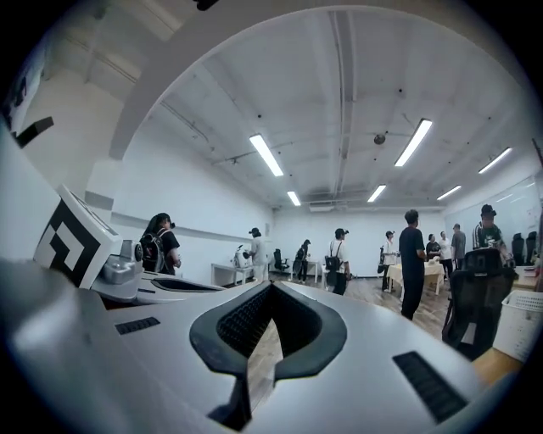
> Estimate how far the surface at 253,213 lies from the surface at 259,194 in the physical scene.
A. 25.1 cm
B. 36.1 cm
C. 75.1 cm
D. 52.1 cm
C
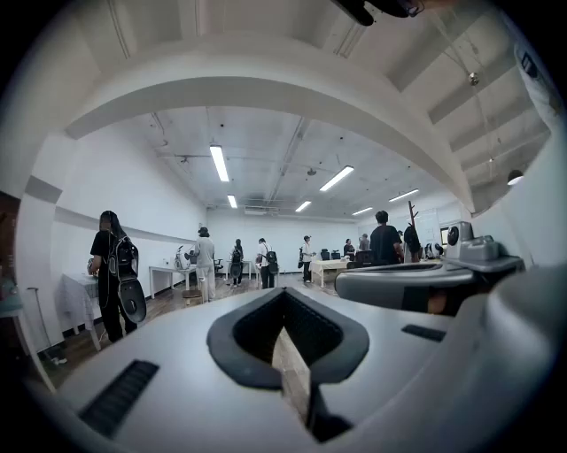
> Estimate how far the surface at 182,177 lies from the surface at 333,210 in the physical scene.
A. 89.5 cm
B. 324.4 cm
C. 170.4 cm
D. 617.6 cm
D
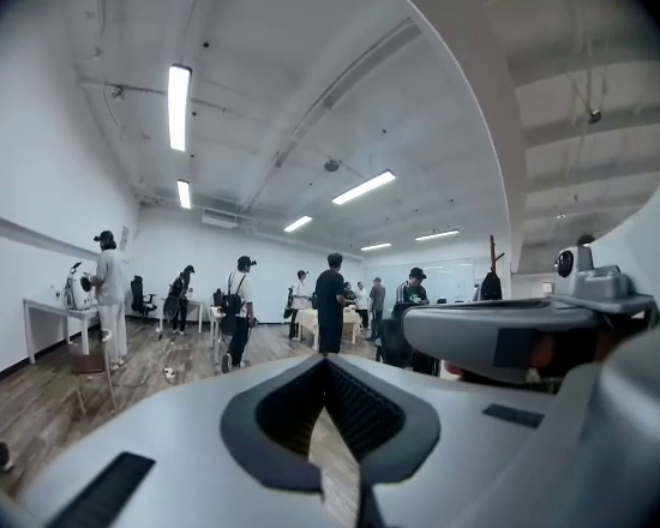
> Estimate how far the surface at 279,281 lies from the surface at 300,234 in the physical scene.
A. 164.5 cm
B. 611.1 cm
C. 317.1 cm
A
